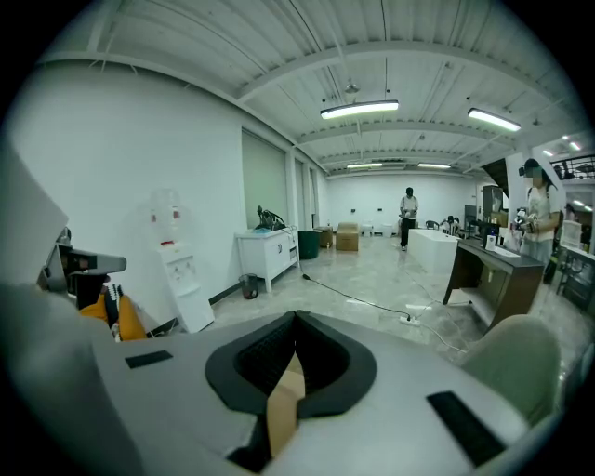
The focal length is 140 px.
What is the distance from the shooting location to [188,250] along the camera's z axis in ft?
3.37

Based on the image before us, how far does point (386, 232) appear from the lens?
197.48 inches

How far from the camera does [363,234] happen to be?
541.8 centimetres

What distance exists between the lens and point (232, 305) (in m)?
1.53

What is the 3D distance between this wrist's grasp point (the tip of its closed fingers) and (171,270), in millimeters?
1282

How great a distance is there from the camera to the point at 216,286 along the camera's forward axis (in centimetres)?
157.9

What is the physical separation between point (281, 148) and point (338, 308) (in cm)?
334.0

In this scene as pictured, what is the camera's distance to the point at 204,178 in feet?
4.44

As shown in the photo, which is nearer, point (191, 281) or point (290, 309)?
point (191, 281)

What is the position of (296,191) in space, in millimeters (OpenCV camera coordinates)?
(-35, -1268, 3383)

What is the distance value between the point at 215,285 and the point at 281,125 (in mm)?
3083

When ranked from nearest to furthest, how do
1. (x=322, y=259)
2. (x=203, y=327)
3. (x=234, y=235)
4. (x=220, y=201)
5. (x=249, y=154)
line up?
(x=203, y=327)
(x=220, y=201)
(x=234, y=235)
(x=249, y=154)
(x=322, y=259)

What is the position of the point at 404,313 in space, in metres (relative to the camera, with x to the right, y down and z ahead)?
(1.083, 0.715, 1.129)

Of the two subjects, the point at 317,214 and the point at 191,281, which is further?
the point at 317,214

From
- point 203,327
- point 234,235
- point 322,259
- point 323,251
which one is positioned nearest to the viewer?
point 203,327

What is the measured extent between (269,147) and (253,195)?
48.37 inches

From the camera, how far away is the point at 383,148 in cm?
333.9

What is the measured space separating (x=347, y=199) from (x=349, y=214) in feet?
2.00

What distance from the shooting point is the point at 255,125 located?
1963 mm

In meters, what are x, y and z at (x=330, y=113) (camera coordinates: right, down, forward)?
(0.498, -1.953, 1.659)

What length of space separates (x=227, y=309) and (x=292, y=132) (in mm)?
3599

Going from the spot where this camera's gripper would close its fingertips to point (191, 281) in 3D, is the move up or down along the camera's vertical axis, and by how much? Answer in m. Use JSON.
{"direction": "down", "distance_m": 0.284}

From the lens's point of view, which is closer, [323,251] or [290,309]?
[290,309]

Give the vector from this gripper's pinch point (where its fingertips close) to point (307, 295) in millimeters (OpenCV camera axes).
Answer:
(130, 606, 1607)

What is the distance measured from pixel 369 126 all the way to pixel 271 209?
271.9 centimetres

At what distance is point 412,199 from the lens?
2.95 meters

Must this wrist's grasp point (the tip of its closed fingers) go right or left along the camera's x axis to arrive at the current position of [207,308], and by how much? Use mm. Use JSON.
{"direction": "left", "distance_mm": 874}
